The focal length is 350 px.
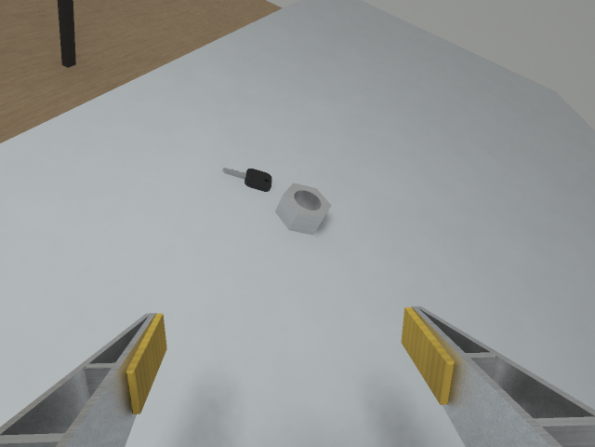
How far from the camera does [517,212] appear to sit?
487 millimetres

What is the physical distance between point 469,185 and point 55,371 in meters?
0.491

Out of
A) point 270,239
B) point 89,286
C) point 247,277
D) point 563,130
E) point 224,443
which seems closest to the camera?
point 224,443

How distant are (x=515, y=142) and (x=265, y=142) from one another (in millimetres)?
560

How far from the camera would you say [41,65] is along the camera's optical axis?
1.686 meters

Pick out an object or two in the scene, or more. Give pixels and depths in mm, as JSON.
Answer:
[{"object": "key", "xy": [253, 178], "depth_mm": 320}, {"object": "nut", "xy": [299, 215], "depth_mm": 284}]

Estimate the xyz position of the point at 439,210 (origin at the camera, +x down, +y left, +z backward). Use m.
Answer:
(-0.014, -0.157, -0.413)

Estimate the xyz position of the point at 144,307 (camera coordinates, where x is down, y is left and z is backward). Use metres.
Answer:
(0.049, 0.090, -0.200)

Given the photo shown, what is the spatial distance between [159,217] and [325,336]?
144 millimetres

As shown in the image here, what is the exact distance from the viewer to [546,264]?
41.7cm

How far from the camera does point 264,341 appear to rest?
216 millimetres

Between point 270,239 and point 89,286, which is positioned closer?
point 89,286

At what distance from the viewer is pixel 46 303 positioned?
0.181 metres

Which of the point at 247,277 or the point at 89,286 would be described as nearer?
the point at 89,286

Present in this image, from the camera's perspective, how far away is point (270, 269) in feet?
0.845

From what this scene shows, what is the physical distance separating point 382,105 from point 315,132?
21.0cm

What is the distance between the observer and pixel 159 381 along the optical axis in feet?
0.580

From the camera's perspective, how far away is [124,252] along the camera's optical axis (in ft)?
0.722
